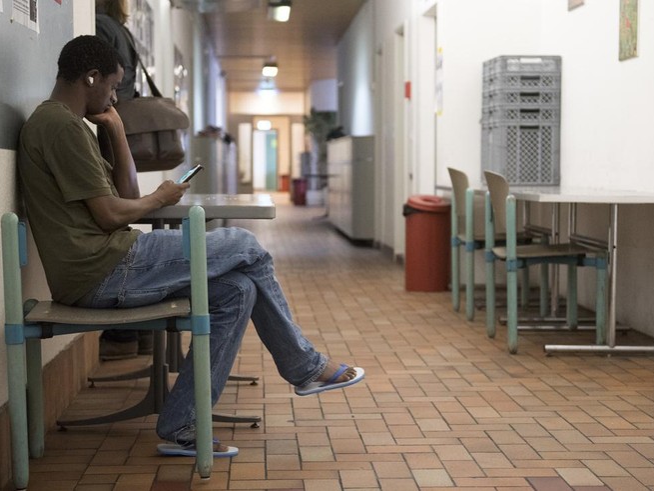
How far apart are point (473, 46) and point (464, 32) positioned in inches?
4.4

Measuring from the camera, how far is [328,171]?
559 inches

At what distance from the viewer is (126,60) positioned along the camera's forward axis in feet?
13.8

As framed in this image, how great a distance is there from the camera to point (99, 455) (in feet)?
10.1

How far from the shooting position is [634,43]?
532 cm

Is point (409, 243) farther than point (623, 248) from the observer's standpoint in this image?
Yes

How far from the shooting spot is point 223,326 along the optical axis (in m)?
2.93

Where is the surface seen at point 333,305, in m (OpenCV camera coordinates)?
(0.04, 0.37, 6.41)

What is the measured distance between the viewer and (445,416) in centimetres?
354

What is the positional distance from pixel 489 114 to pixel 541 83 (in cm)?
38

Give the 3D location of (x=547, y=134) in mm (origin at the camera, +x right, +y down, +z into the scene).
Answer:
(1385, -695, 6572)

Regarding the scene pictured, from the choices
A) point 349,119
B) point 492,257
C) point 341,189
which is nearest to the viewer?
point 492,257

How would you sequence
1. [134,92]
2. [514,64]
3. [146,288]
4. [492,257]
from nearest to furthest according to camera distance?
1. [146,288]
2. [134,92]
3. [492,257]
4. [514,64]

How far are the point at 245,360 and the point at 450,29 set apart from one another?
10.9 feet

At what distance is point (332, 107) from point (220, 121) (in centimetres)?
391

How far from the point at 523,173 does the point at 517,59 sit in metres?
0.71

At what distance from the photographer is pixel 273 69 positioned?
57.7 feet

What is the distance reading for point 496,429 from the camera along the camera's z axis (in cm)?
336

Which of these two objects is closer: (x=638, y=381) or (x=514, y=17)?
(x=638, y=381)

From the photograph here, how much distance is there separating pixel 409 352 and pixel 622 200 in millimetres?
1165

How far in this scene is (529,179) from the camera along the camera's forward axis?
660cm

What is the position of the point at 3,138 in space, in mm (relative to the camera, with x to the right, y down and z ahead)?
(-860, -284, 2798)

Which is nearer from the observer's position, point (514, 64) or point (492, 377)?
point (492, 377)
